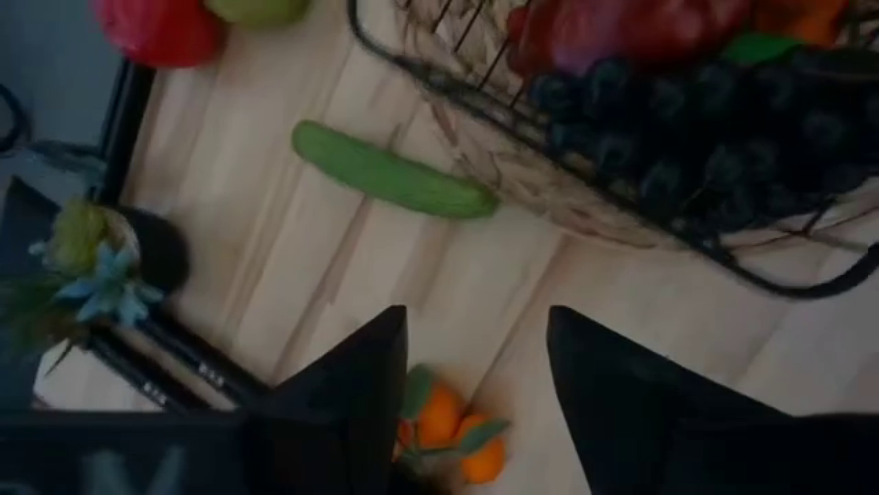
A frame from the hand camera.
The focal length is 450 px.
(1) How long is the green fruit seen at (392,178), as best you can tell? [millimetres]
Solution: 157
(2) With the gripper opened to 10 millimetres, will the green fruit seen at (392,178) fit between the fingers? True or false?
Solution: false
